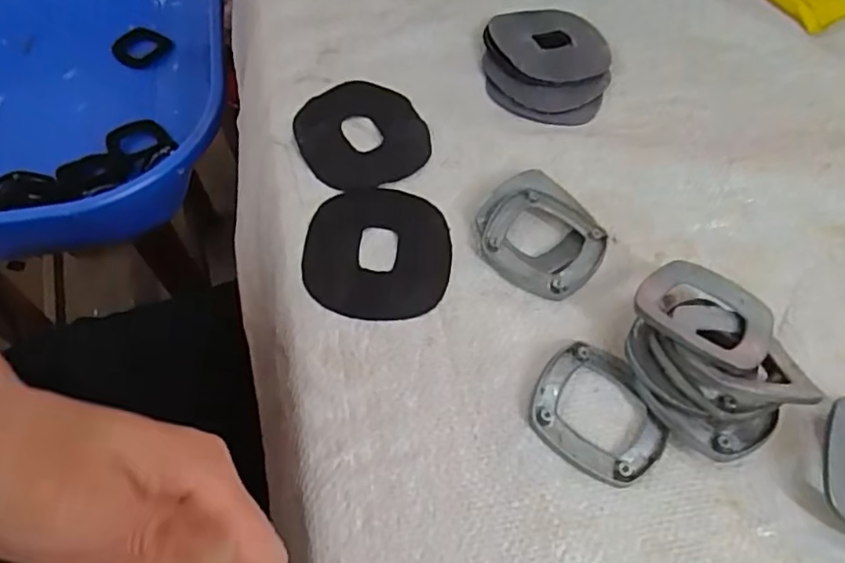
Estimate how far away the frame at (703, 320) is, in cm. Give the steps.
Edges: (641, 282), (769, 350)
True size ≈ 7.1 cm
Size in pixels = √((769 - 641)² + (350 - 282)²) = 145 px
Focal length ≈ 620 px
Distance from the camera = focal length · true size / size in pixels = 620 · 7.1 / 145 = 30.4 cm
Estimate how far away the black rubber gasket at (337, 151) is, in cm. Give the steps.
Edges: (293, 135), (430, 135)
True size ≈ 8.3 cm
Size in pixels = 430 - 293 = 137 px
Distance from the camera = focal length · true size / size in pixels = 620 · 8.3 / 137 = 37.6 cm
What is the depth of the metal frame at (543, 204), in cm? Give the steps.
Edges: (489, 195), (587, 282)
True size ≈ 7.2 cm
Size in pixels = √((587 - 489)² + (282 - 195)²) = 131 px
Distance from the camera = focal length · true size / size in pixels = 620 · 7.2 / 131 = 34.1 cm
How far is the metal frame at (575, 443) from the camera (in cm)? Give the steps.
Edges: (546, 363), (650, 467)
True size ≈ 6.9 cm
Size in pixels = √((650 - 546)² + (467 - 363)²) = 147 px
Distance from the camera = focal length · true size / size in pixels = 620 · 6.9 / 147 = 29.1 cm
